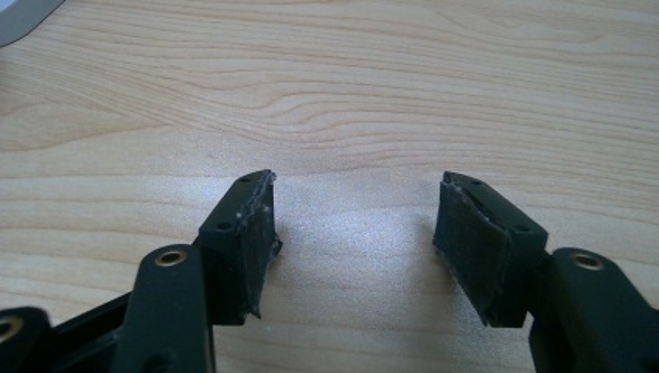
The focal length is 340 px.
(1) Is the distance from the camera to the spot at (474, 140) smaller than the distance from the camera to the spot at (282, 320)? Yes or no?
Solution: No.
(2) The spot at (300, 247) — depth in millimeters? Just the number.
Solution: 106
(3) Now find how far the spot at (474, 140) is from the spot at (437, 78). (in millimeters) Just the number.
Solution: 34
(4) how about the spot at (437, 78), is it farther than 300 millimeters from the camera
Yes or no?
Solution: No.
